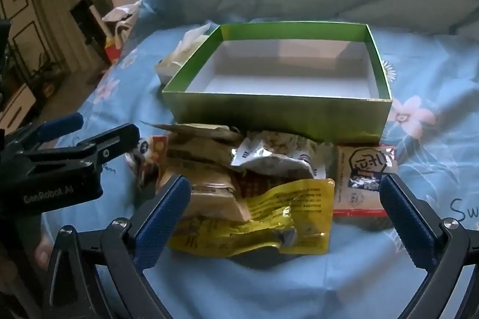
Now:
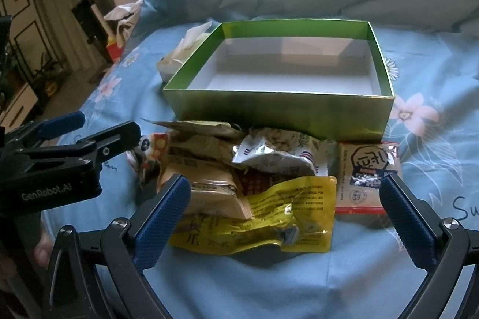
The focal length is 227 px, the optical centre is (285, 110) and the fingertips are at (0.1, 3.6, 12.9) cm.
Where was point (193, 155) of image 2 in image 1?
[191, 158]
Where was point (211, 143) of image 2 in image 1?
[210, 145]
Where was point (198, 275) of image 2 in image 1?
[196, 277]
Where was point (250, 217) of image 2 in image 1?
[248, 220]
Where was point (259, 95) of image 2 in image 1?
[257, 98]
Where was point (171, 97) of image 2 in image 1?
[169, 99]
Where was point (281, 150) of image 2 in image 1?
[279, 152]
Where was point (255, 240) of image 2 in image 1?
[253, 242]
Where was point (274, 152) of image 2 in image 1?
[272, 155]
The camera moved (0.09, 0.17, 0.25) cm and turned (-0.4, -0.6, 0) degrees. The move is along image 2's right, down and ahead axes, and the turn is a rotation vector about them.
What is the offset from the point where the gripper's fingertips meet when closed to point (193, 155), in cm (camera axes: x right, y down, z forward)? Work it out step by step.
Same point in image 1: (191, 158)
Lens distortion: small
With the camera's turn undone = (191, 158) rotated by (0.4, 0.6, 0) degrees = (194, 156)
Disparity in x = 194 - 193 = 1 px, too small to triangulate
Estimated depth ≈ 22.2 cm
Right of the camera ≈ -9.8 cm
Down from the camera ≈ 4.8 cm
From the fingertips = (right, down, depth) - fingertips = (-9.8, 4.8, 22.2) - (0.1, 3.6, 12.9) = (-9.9, 1.2, 9.3) cm
Between the fingers? no
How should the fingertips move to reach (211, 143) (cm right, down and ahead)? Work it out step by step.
Same point in image 1: (210, 145)
Lens distortion: small
With the camera's turn undone = (210, 145) rotated by (0.4, 0.6, 0) degrees = (213, 143)
Disparity in x = 213 - 211 = 2 px, too small to triangulate
Estimated depth ≈ 21.9 cm
Right of the camera ≈ -7.5 cm
Down from the camera ≈ 3.3 cm
From the fingertips = (right, down, depth) - fingertips = (-7.5, 3.3, 21.9) - (0.1, 3.6, 12.9) = (-7.6, -0.3, 9.0) cm
Between the fingers? no
